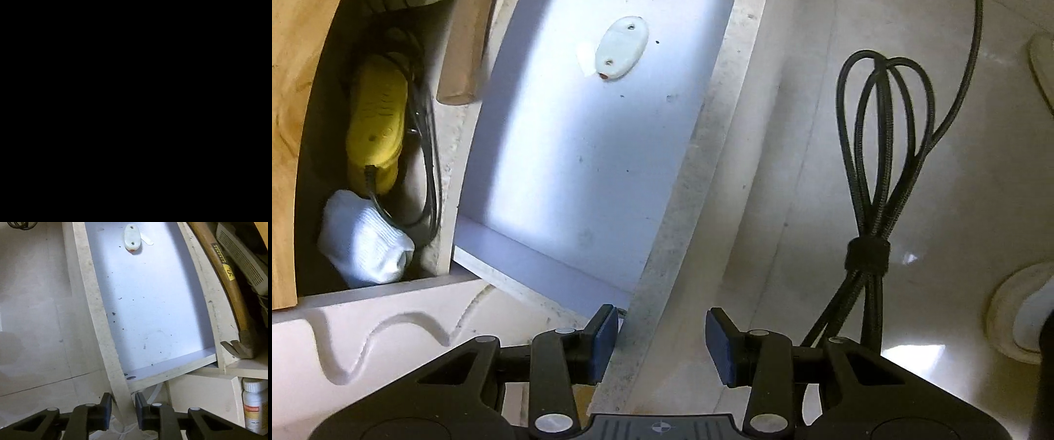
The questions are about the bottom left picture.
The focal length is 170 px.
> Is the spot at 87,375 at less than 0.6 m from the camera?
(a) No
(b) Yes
(b)
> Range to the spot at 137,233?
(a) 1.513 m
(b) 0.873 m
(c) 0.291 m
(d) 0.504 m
(c)
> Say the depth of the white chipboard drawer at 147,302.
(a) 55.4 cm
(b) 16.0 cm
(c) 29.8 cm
(c)
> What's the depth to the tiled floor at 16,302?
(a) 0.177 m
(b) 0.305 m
(b)
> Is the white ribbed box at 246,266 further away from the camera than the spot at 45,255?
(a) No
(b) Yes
(a)
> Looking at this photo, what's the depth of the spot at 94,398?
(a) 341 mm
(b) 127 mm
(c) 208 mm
(a)
